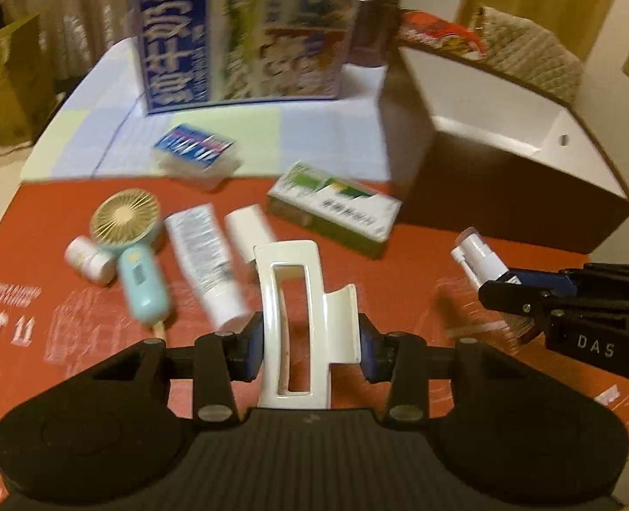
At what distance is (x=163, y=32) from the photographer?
0.282 meters

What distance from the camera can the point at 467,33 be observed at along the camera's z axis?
48.2 centimetres

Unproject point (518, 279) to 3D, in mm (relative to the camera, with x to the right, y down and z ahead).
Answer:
(129, 17, 179)

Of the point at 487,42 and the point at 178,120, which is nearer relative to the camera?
the point at 178,120

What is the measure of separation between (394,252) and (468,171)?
0.106 meters

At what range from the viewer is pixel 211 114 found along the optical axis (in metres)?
0.391

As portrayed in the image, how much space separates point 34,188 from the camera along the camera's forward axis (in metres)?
0.286

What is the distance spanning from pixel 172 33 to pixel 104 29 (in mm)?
1365

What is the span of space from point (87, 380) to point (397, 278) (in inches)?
10.68

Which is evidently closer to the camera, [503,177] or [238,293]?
[238,293]

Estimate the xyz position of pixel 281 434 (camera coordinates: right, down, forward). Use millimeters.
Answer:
(-6, 35, 56)

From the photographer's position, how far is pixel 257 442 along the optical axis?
5.4 cm

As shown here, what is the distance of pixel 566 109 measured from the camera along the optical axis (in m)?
0.402

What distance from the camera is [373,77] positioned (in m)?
0.519

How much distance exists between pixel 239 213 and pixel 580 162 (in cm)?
52.0

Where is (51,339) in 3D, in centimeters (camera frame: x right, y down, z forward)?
(-22.4, 7.5, 20.6)

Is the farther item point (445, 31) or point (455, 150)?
point (445, 31)

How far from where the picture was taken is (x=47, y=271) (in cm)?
23.8

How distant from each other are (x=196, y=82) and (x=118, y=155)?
0.136m

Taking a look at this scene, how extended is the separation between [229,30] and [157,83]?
0.375 ft

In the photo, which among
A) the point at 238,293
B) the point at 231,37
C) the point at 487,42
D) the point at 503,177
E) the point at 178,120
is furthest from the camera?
the point at 487,42

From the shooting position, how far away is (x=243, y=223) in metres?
0.257

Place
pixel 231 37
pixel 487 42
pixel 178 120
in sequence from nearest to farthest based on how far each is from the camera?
pixel 231 37 < pixel 178 120 < pixel 487 42
